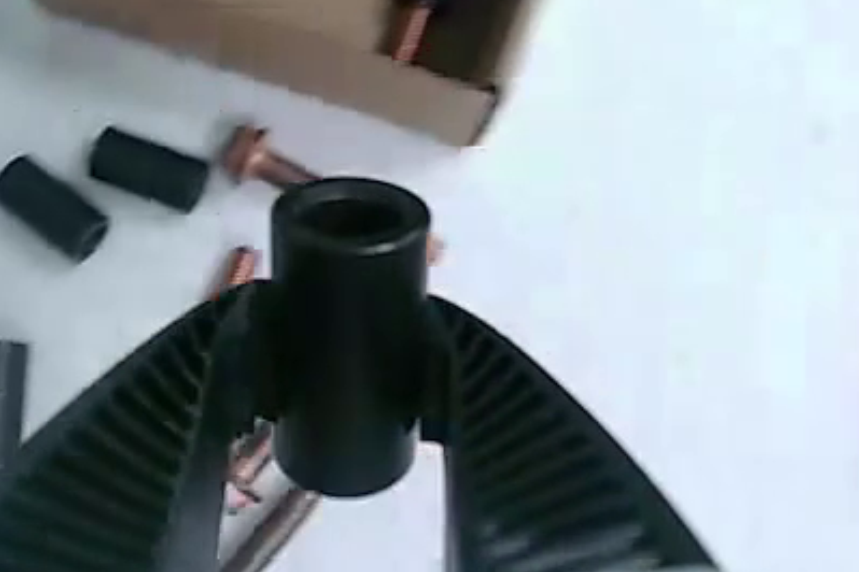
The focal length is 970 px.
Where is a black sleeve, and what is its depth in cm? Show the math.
Location: (356, 349)
Opposite edges: (338, 498), (358, 180)
Size in the image = sqrt((358 - 338)**2 + (498 - 180)**2) = 319 px
Real size ~ 4.4 cm
Depth = focal length * real size / size in the image = 970 * 4.4 / 319 = 13.4 cm
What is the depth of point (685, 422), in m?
0.29
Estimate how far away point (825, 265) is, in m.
0.30
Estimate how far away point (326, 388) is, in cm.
12.6
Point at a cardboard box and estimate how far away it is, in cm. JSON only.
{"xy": [252, 22], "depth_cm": 27.2}
